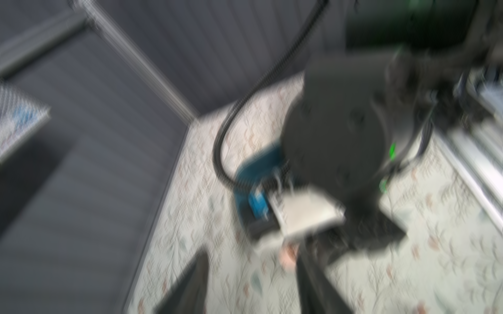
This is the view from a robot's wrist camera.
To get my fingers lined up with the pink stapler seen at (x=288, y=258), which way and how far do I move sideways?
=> 1.8 inches to the right.
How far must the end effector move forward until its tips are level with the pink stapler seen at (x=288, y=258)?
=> 3.0 inches.
